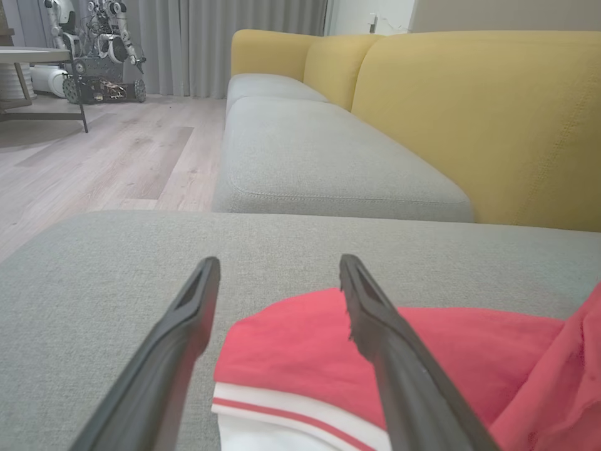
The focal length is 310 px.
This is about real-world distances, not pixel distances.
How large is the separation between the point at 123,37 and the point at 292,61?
1.594 meters

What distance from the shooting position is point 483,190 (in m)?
0.734

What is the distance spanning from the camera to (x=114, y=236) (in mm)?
346

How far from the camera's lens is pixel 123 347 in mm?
214

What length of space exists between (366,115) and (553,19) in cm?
66.7

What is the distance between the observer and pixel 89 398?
179mm

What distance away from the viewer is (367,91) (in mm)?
1412

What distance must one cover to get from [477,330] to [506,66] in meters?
0.740

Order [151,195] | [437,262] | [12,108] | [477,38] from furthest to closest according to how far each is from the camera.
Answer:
[12,108], [151,195], [477,38], [437,262]

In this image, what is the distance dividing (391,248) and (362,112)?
121.8 cm

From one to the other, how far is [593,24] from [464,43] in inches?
12.72

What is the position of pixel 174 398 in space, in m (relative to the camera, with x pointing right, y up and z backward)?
(-0.028, -0.039, -0.064)

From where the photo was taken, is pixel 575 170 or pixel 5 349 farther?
pixel 575 170

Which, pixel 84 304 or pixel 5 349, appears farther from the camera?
pixel 84 304

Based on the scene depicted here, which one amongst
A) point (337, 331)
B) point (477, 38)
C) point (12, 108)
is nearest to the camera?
point (337, 331)

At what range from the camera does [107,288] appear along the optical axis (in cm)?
26.6

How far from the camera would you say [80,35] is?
108.09 inches

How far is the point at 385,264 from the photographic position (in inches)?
13.51

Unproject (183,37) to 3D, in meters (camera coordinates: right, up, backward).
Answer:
(-1.227, 1.988, -3.168)

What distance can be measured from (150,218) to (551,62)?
78.3 cm

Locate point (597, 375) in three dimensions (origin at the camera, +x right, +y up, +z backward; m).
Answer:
(0.192, -0.097, -0.195)

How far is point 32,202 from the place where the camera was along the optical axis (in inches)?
42.30

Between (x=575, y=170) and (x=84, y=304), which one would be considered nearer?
(x=84, y=304)
